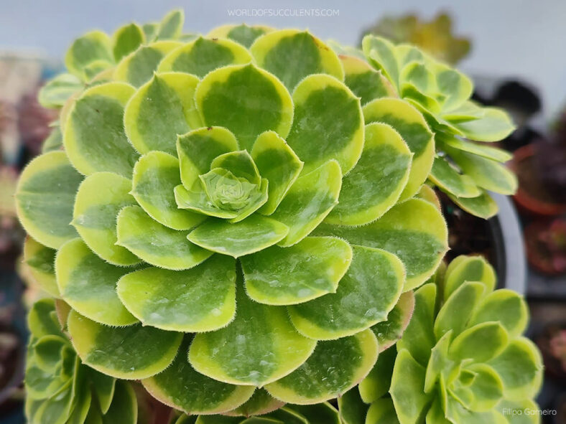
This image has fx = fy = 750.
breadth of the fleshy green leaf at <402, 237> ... 4.3 cm
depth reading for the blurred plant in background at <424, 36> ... 67.2 cm
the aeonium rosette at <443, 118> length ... 11.5 cm
